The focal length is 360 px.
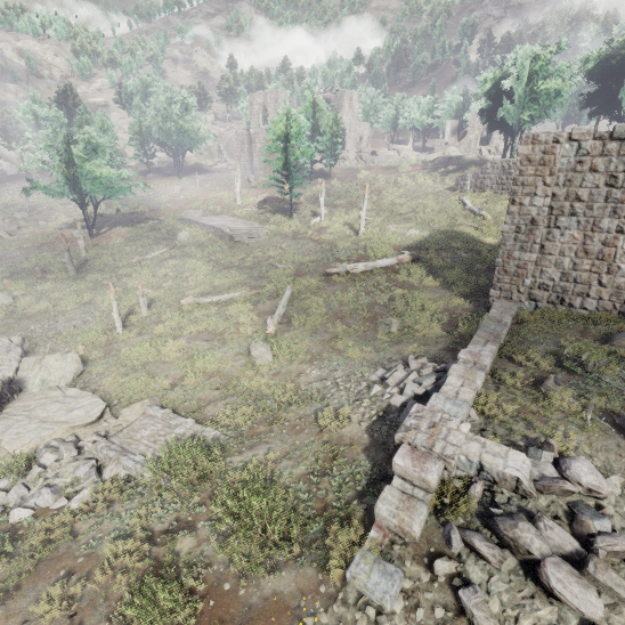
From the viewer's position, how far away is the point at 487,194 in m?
32.6

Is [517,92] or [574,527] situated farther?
[517,92]

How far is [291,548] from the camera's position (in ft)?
21.3

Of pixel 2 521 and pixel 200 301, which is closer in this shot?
pixel 2 521

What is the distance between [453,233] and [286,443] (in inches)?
776

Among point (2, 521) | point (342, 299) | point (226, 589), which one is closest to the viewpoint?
point (226, 589)

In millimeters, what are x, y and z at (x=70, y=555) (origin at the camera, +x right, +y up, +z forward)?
(-4846, -4888, 7197)

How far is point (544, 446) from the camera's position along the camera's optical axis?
7.51 m

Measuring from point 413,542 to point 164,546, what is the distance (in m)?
4.79

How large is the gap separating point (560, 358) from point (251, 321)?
11565 mm

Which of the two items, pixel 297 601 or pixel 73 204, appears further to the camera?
pixel 73 204

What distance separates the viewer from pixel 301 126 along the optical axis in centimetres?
3265

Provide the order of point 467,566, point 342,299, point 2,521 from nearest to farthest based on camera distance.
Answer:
point 467,566 < point 2,521 < point 342,299

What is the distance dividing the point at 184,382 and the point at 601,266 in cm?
1549

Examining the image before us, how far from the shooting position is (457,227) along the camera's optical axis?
1020 inches

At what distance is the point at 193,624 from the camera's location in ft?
18.9

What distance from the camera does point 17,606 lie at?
6.34m

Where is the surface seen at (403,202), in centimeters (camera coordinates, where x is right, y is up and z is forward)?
(860, 1029, 3480)

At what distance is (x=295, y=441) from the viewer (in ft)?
30.3

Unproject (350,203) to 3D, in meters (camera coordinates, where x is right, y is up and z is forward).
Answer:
(3.98, 11.09, 38.07)

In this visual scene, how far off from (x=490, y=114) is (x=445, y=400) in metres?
39.9

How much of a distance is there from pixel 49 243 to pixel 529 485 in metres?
43.4

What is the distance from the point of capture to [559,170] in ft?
41.5
